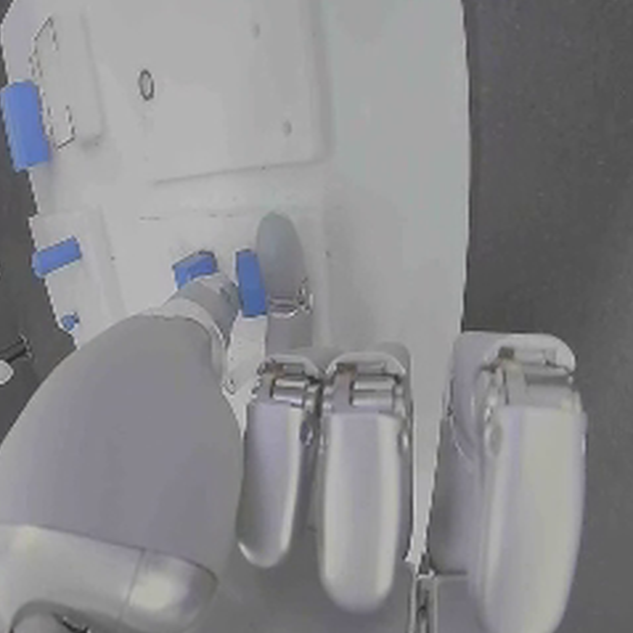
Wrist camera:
Question: Distance of the spot at pixel (427, 72) from the lens?
Answer: Roughly 0.108 m.

Question: How far does the camera sit from the small blue peg @ (250, 284)?
Answer: Roughly 0.152 m.

Question: I want to know how far the spot at pixel (401, 205) is from the camera.
Answer: Roughly 0.128 m.

Question: Is the spot at pixel (446, 86) further back in the scene than the spot at pixel (388, 197)?
Answer: No.

Question: is the spot at pixel (207, 231) closer than 0.32 m to the camera
Answer: Yes.

Question: What's the distance between the spot at pixel (207, 231) and the small blue peg @ (250, 284)?
Answer: Roughly 0.037 m.

Question: camera to the spot at pixel (146, 59) distance pls
Answer: Roughly 0.151 m.

